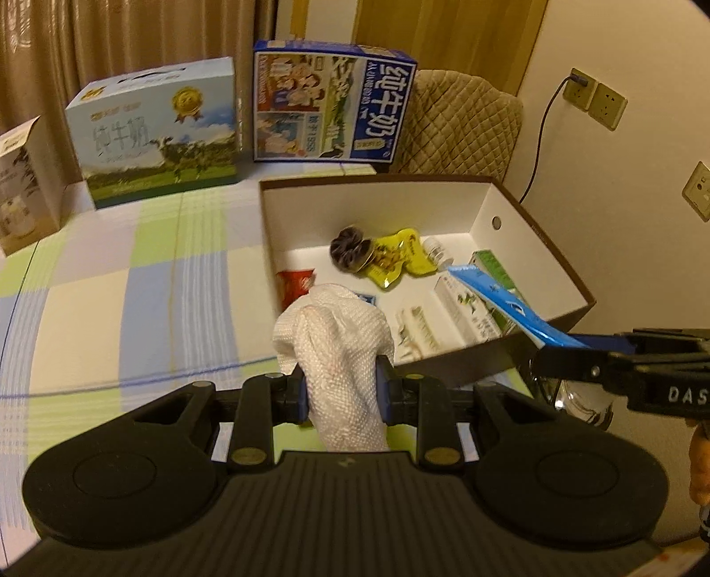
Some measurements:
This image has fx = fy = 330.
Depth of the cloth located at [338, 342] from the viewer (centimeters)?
12.9 centimeters
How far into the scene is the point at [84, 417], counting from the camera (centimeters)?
25.3 centimeters
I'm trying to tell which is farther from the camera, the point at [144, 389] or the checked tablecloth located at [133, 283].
The checked tablecloth located at [133, 283]
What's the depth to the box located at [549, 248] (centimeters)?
37.1 centimeters
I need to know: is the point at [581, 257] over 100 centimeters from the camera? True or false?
False
